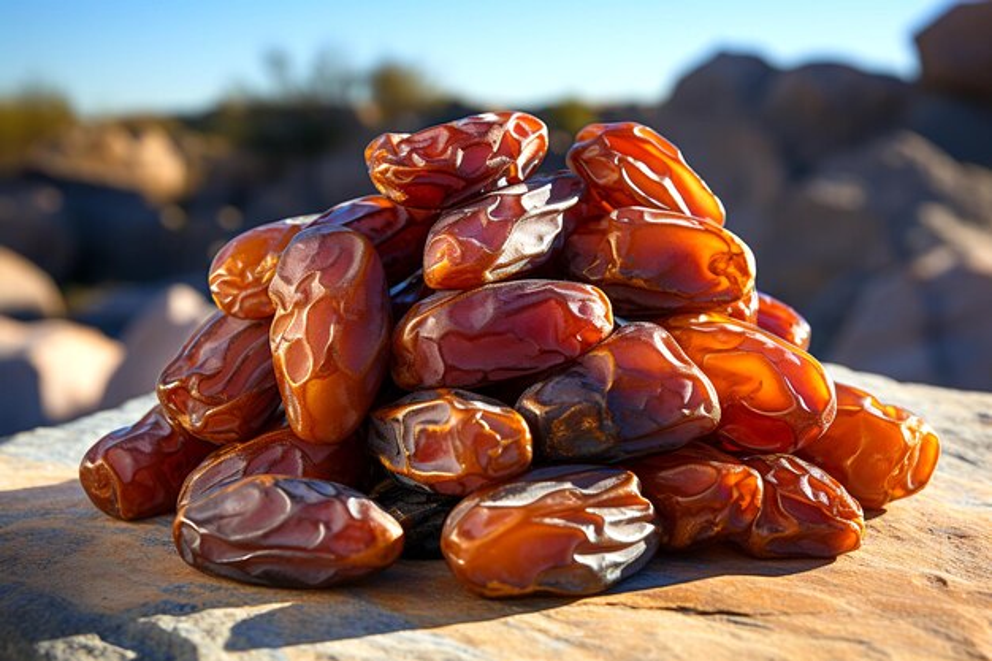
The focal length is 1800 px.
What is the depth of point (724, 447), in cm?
36.8
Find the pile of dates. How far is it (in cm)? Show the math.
Position in the image: (504, 379)
Opposite edges: (86, 455), (916, 417)
Span in the image = √((916 - 86)² + (455 - 417)²) = 831 px
Actual span ≈ 16.5 cm
Depth = focal length × actual span / span in the image = 1800 × 16.5 / 831 = 35.7 cm
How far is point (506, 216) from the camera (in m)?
0.366
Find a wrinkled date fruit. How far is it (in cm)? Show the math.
Position in the image: (287, 533)
Opposite edges: (173, 528), (401, 538)
Span in the image = √((401 - 173)² + (538 - 528)²) = 228 px
Actual span ≈ 4.2 cm
Depth = focal length × actual span / span in the image = 1800 × 4.2 / 228 = 33.2 cm
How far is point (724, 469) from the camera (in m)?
0.350
